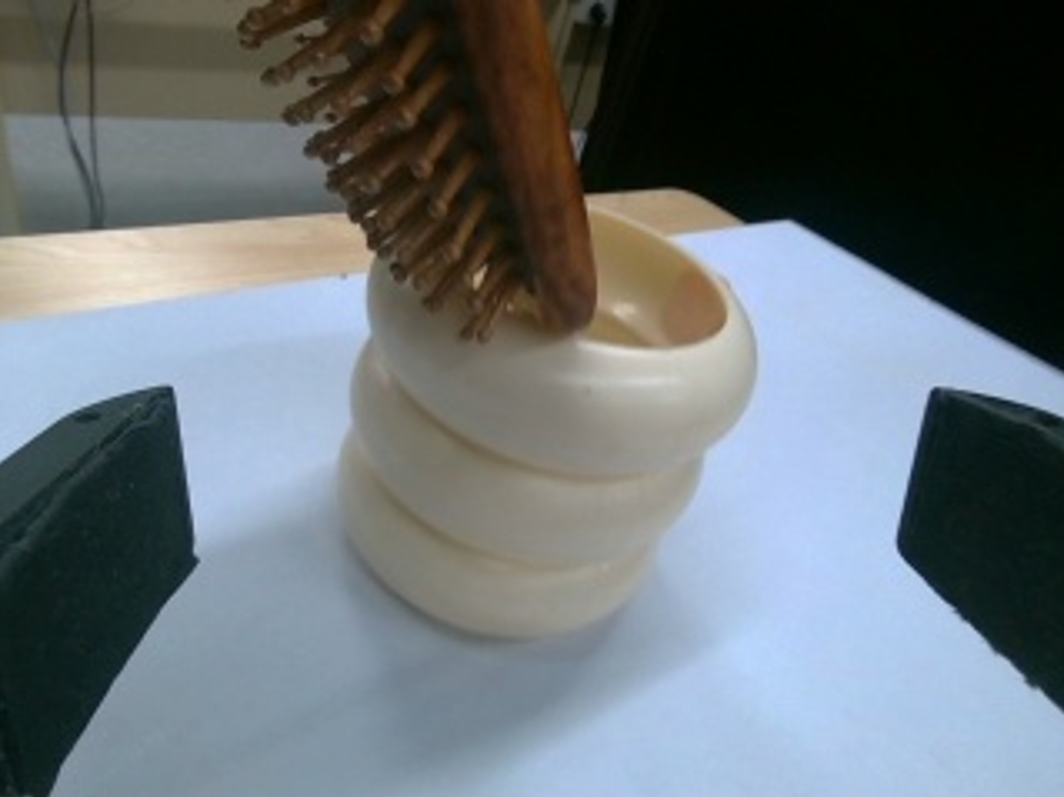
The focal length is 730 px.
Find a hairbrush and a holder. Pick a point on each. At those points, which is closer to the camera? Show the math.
Hairbrush: pixel (461, 151), depth ≈ 11.8 cm
Holder: pixel (535, 451), depth ≈ 16.7 cm
Compare the depths: 11.8 < 16.7
Closer to the camera: hairbrush
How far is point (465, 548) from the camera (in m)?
0.193
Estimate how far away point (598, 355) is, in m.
0.159
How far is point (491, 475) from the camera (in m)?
0.176
